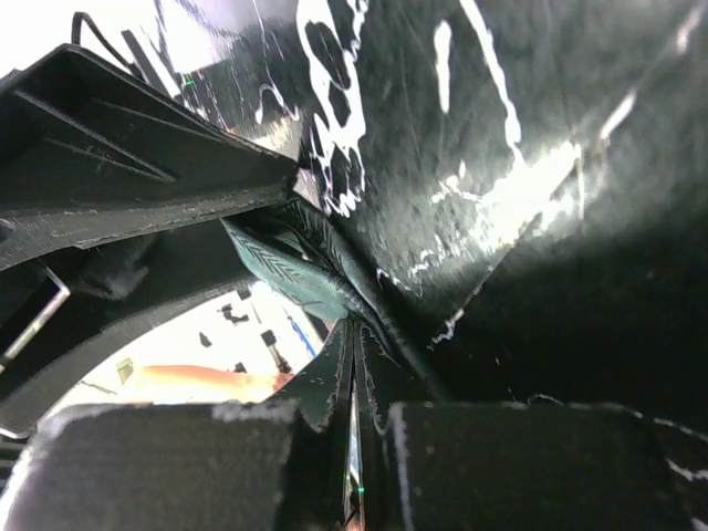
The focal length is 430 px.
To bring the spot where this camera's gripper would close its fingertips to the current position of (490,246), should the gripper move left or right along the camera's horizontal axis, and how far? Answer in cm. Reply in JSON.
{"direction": "right", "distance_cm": 2.2}

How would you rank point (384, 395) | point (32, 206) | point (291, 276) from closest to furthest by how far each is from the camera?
point (384, 395) < point (32, 206) < point (291, 276)

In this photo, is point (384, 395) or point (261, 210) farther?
point (261, 210)

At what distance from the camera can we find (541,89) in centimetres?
4.5

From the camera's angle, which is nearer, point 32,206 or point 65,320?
point 32,206

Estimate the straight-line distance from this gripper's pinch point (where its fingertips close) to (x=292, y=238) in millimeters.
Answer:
37

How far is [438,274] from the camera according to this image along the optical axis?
0.292 feet

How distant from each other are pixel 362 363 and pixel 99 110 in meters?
0.118

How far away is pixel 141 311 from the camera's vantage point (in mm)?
155

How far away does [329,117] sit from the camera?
9.9 cm

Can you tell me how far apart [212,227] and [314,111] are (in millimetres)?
87

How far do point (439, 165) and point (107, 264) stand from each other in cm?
14.4

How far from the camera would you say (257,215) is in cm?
15.5

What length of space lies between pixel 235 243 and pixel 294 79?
7.2 centimetres

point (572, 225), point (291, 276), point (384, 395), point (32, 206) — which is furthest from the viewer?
point (291, 276)

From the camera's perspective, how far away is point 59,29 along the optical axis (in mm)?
556

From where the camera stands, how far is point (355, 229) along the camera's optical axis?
4.77 inches

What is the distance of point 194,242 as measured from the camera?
0.170m

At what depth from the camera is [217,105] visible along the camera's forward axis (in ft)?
0.704

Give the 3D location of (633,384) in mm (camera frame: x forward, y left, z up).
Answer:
(55, -35, -15)

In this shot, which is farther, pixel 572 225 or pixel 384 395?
pixel 384 395

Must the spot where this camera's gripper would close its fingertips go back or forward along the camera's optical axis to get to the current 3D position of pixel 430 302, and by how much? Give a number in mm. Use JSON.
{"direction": "back", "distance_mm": 50}

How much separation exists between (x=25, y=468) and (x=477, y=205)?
6.0 centimetres

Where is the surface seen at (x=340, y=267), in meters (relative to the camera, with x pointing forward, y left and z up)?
(0.134, 0.006, 0.001)

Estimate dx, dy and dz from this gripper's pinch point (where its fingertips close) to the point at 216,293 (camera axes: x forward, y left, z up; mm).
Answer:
(13, 52, 11)

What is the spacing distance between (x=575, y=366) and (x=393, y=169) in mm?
47

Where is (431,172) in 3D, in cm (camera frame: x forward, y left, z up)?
(7.2, -1.2, 1.6)
